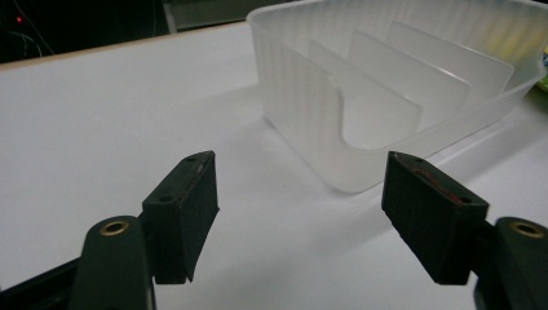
(1) Less than 50 cm from the camera: is that where the spot at <135, 182> is? Reply YES or NO.
Solution: YES
(2) Checking: how far is the spot at <175, 230> from my camera right now? Tell me briefly.
Solution: Around 6.6 cm.
(3) The spot at <416, 289> is it farther from camera than the spot at <436, 75>? Reply YES or NO.
Solution: NO
(4) Estimate depth: the spot at <23, 156>. Tell me briefly.
Solution: About 23.2 cm.
(5) How far from the camera would you say the spot at <406, 22> is? Tell me briefly.
Solution: 30.6 cm, roughly.
(6) Report the depth value at the spot at <4, 105>. Tell me briefly.
Solution: 28.3 cm, roughly.
